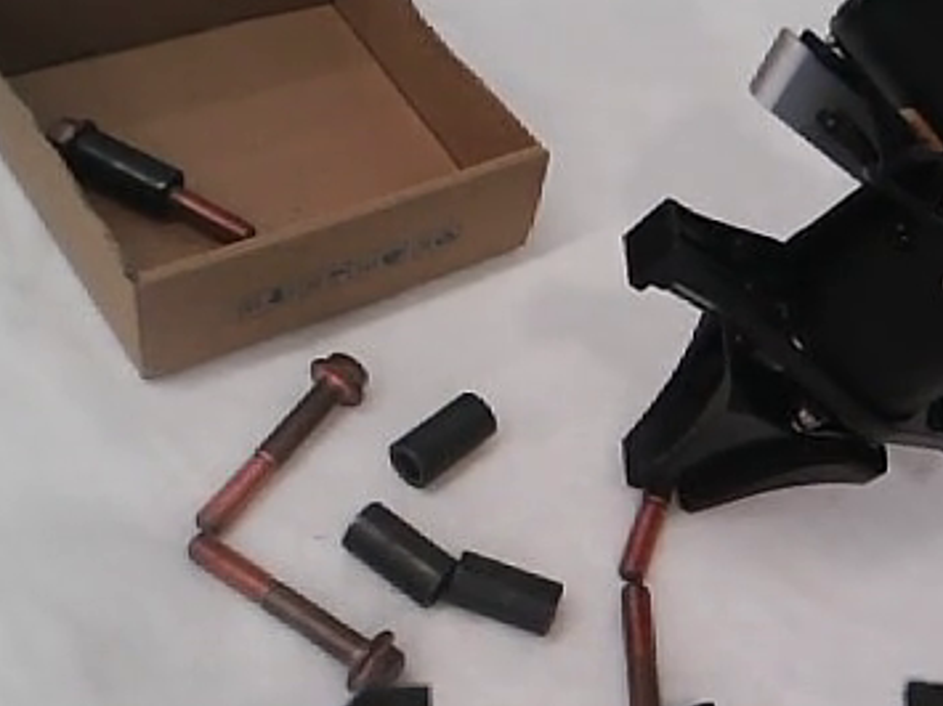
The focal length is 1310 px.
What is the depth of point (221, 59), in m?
0.520
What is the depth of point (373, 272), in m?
0.462
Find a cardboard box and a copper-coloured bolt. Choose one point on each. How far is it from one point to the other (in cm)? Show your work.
Cardboard box: at (245, 41), depth ≈ 53.0 cm
Copper-coloured bolt: at (341, 378), depth ≈ 43.9 cm
Difference across the image ≈ 15.1 cm
Depth difference = 53.0 - 43.9 = 9.1 cm
Straight-line distance = √(difference across the image² + depth difference²) = √(15.1² + 9.1²) = 17.6 cm
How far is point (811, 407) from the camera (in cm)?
40.3
